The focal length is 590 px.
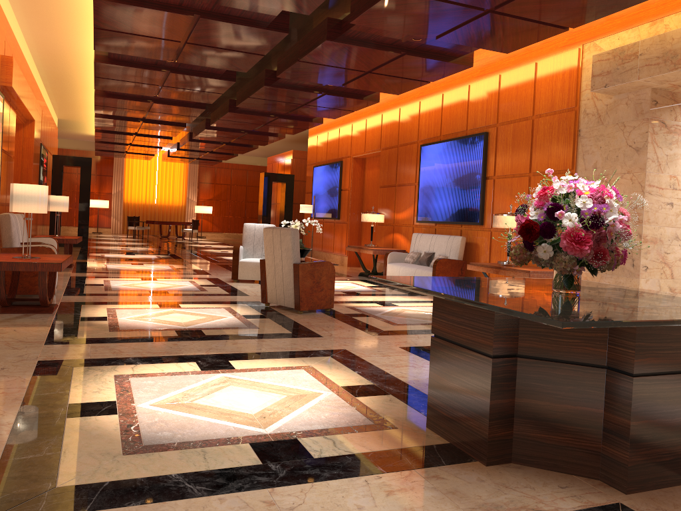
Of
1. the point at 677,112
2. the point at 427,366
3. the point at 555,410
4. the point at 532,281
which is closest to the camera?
the point at 555,410

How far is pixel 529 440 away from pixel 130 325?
3961 millimetres

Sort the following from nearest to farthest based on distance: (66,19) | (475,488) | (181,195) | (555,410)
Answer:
1. (475,488)
2. (555,410)
3. (66,19)
4. (181,195)

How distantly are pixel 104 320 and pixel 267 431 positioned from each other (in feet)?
10.9

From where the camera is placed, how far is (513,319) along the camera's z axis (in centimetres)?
266

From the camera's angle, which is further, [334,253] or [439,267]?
[334,253]

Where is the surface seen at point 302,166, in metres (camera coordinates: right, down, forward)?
(-1.35, -2.32, 20.77)

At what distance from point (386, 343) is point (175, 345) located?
1815mm

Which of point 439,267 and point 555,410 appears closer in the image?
point 555,410

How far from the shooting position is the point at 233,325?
5.77 m

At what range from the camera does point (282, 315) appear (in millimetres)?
6526

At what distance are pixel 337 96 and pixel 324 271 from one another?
15.1ft

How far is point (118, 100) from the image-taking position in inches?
466

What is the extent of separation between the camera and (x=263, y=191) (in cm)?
1832

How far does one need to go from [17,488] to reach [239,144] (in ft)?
55.3

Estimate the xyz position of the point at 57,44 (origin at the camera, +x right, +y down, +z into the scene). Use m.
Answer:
(-5.43, -3.59, 11.31)

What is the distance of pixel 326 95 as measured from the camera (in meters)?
10.4

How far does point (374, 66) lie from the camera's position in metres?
8.31

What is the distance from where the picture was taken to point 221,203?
29.3 metres

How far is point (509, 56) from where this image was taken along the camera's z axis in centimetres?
882

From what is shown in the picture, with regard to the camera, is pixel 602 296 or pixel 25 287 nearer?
pixel 602 296

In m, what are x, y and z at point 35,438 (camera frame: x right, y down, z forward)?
(-1.39, 0.94, 2.69)

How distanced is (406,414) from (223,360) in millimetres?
1601
